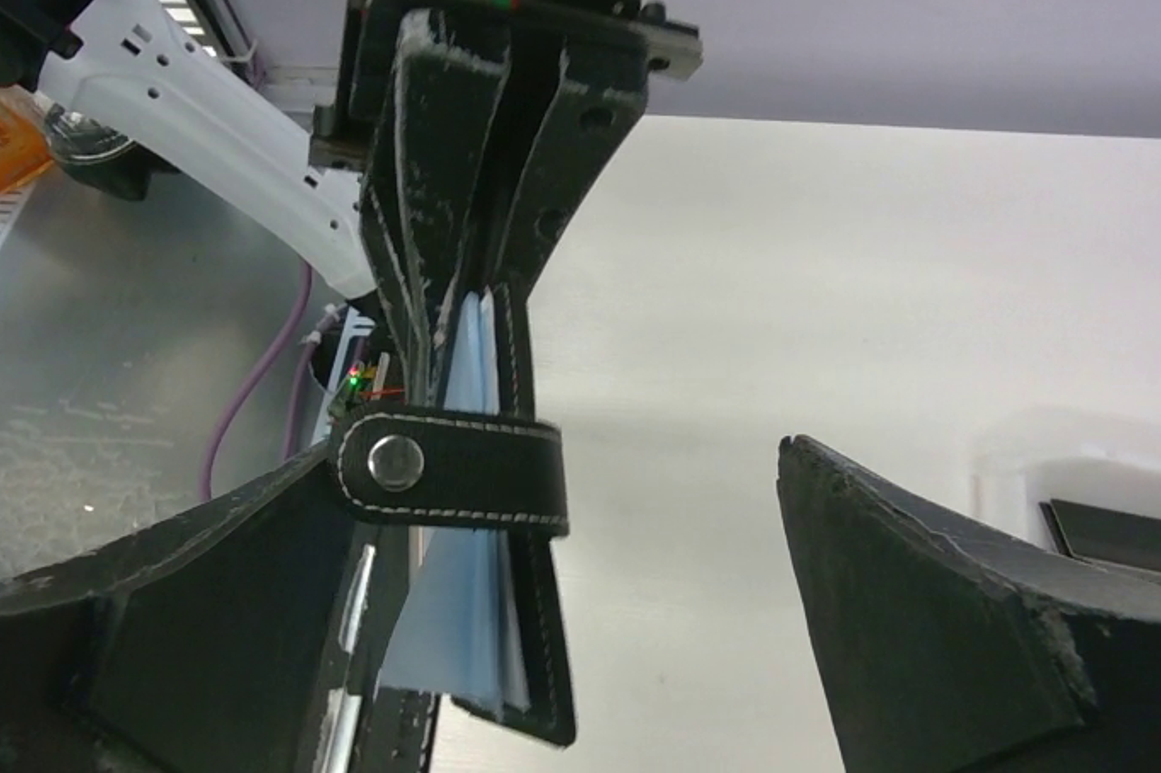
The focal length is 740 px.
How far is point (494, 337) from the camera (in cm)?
17.7
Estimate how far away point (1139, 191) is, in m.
0.63
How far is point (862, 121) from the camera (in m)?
0.73
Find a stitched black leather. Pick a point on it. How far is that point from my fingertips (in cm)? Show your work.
Where the fingertips would meet: pixel (565, 450), depth ~ 15.0 cm
Stitched black leather: pixel (489, 487), depth ~ 13.5 cm
Ahead = object depth - fingertip depth = 13.5 - 15.0 = -1.5 cm
Right of the fingertips ~ -1.4 cm
Down from the fingertips ~ 0.5 cm
Straight-line distance = sqrt(ahead**2 + right**2 + down**2) = sqrt((-1.5)**2 + (-1.4)**2 + 0.5**2) = 2.1 cm
